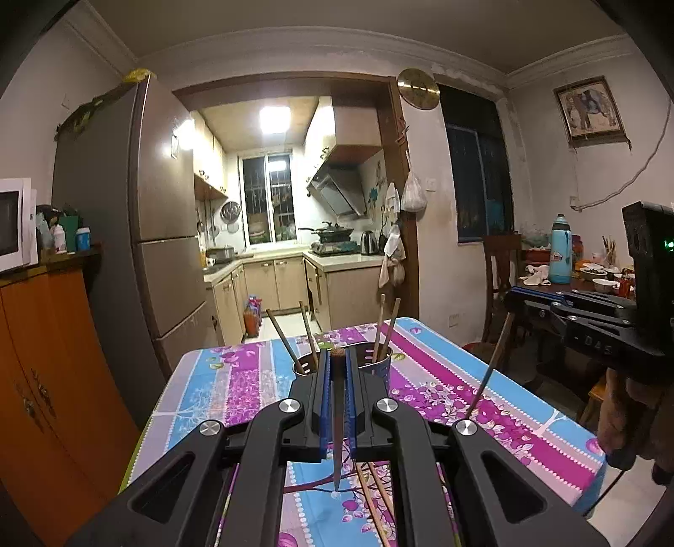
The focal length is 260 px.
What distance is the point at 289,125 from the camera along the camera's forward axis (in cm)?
257.2

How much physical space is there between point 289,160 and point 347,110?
2067 millimetres

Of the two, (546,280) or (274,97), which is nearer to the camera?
(546,280)

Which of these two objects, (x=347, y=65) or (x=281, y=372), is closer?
(x=281, y=372)

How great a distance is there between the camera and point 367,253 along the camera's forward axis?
2169mm

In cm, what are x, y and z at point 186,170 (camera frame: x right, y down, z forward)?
(-74.7, -58.4, 105.3)

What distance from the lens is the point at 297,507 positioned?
245 millimetres

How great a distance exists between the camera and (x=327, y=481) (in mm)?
290

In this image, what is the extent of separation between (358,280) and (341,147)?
1.010 meters

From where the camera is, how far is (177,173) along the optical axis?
37.40 inches

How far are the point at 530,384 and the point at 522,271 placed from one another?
3.084ft

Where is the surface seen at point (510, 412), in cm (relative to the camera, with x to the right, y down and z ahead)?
(32.1, 23.1, 35.6)

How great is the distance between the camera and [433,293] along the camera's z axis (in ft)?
5.655

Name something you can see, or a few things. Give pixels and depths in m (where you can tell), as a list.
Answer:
- metal two-cup utensil holder (375,362)
- dark chopstick (337,425)
- blue flask (560,250)
- table (236,379): 0.573 m

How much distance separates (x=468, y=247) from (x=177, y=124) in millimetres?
1986

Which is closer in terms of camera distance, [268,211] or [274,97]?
[274,97]

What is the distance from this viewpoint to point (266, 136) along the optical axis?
9.162ft

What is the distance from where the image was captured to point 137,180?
0.644 metres
